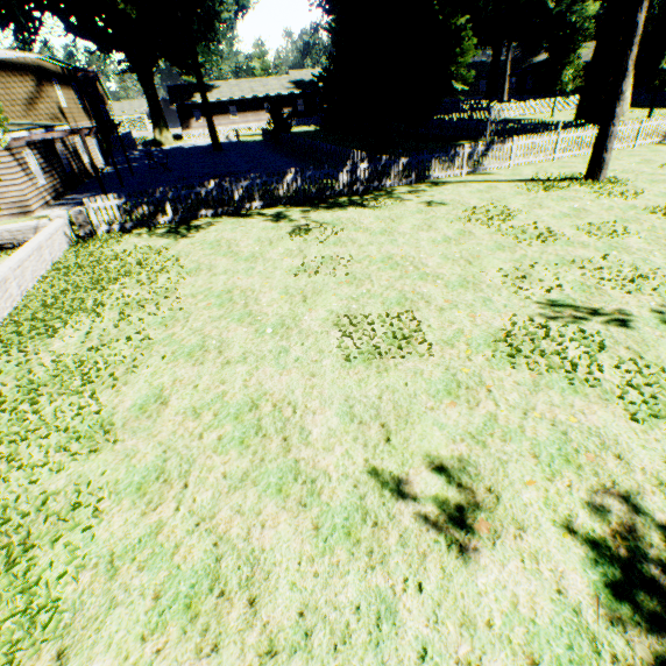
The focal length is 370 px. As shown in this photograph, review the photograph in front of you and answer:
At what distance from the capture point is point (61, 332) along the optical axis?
7502 mm

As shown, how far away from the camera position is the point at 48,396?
5.69m

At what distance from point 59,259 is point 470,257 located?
39.6 feet

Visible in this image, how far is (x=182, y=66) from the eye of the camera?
4776 cm

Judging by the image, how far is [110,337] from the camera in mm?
7183

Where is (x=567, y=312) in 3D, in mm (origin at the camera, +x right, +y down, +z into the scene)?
(4131, -363, 6592)

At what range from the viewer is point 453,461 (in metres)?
4.19

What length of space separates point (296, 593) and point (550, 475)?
281 cm

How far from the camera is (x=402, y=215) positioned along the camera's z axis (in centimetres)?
1240

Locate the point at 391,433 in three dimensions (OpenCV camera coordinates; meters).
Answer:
(0.72, 1.24, 4.60)

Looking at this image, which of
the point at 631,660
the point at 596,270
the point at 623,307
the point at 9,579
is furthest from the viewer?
the point at 596,270

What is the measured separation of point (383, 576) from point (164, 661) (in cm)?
183

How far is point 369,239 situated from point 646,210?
26.6ft

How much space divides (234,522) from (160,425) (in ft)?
6.41

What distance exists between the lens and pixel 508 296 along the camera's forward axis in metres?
7.26

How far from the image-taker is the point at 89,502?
4127 millimetres

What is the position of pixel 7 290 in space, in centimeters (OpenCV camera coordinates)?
(-749, -98, 851)

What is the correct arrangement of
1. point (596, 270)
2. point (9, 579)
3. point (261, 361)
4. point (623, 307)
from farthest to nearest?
point (596, 270) > point (623, 307) > point (261, 361) > point (9, 579)

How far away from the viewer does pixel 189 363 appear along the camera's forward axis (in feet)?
20.4

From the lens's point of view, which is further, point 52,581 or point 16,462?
point 16,462

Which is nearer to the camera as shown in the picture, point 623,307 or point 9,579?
point 9,579

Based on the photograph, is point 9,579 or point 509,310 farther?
point 509,310

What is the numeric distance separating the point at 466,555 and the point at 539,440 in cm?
172
